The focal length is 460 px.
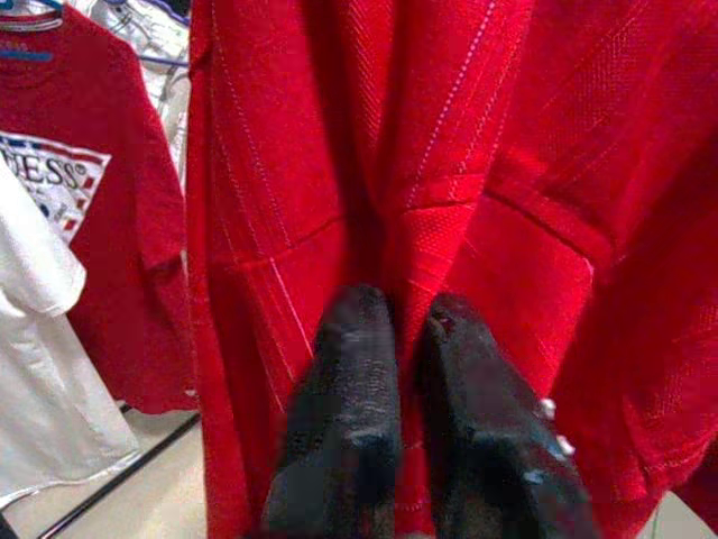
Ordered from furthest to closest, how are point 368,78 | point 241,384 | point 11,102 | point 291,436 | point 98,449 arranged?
point 98,449, point 11,102, point 241,384, point 368,78, point 291,436

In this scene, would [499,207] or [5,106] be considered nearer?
[499,207]

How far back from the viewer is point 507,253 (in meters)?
0.103

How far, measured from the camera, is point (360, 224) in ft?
0.355

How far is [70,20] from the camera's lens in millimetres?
486

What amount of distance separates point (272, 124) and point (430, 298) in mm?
50

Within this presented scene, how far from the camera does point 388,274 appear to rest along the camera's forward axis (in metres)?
0.086

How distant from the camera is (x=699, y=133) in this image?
9.2cm

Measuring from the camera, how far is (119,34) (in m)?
0.650

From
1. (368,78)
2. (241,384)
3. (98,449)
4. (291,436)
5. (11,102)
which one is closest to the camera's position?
(291,436)

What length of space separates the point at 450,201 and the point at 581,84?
3.9 cm

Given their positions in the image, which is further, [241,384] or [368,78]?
[241,384]

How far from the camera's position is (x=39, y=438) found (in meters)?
0.746

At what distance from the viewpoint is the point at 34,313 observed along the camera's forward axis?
0.550 m

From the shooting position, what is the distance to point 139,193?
0.570 meters

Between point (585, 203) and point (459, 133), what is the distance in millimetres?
38

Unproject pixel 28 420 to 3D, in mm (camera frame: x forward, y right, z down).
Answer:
(715, -526, 236)

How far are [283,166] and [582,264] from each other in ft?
0.231

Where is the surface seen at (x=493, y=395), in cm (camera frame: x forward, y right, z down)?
(6.3, 1.9, 1.7)

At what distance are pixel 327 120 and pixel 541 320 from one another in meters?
0.065

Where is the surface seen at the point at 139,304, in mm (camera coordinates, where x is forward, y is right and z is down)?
(666, -326, 49)

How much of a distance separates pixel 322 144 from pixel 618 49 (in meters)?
0.062

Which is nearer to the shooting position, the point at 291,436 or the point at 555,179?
the point at 291,436
